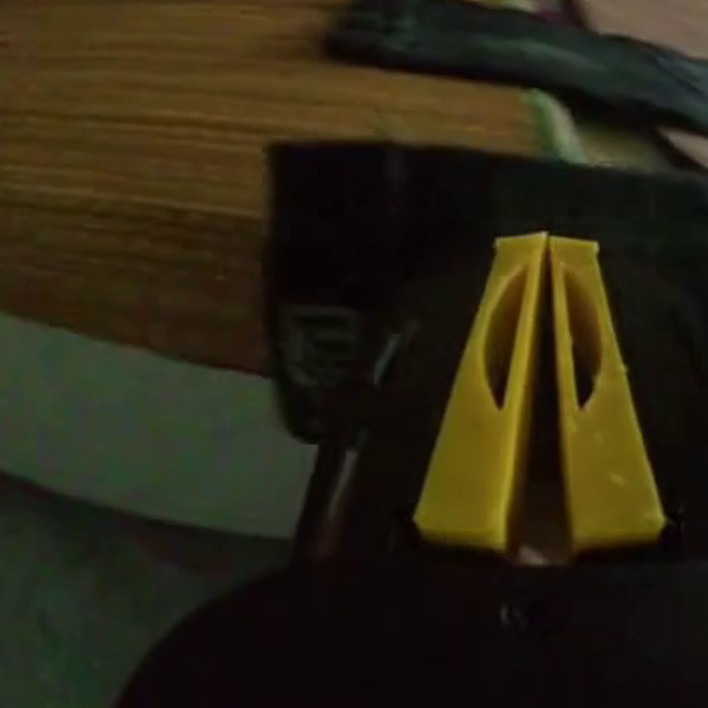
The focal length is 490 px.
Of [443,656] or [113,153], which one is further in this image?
[113,153]

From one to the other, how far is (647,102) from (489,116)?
0.17 meters

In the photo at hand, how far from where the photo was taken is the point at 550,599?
5.2 cm

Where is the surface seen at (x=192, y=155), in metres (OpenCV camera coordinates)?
(-0.100, -0.106, 0.276)

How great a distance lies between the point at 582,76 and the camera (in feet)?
1.16

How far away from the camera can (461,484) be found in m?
0.07

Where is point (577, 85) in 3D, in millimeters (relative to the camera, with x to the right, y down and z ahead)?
(176, -224, 341)

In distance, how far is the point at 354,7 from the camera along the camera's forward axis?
393mm

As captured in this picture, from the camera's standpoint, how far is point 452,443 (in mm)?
77

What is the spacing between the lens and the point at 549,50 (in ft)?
1.25

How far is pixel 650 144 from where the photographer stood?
1.105 feet

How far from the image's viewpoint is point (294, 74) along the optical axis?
0.34 metres

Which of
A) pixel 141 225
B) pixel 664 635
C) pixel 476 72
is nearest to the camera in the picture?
pixel 664 635

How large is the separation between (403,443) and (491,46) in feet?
1.37

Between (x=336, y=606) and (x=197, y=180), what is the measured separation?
0.819 ft

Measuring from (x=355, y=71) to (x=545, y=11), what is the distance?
1.334 ft

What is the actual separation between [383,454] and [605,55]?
51.2cm

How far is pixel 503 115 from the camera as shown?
0.30 m

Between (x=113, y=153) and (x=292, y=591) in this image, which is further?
(x=113, y=153)

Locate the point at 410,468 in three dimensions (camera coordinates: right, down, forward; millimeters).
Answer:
(8, 17, 77)

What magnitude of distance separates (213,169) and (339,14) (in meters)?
0.27

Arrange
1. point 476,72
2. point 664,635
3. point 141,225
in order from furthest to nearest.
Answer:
point 476,72 → point 141,225 → point 664,635

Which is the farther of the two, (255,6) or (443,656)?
(255,6)
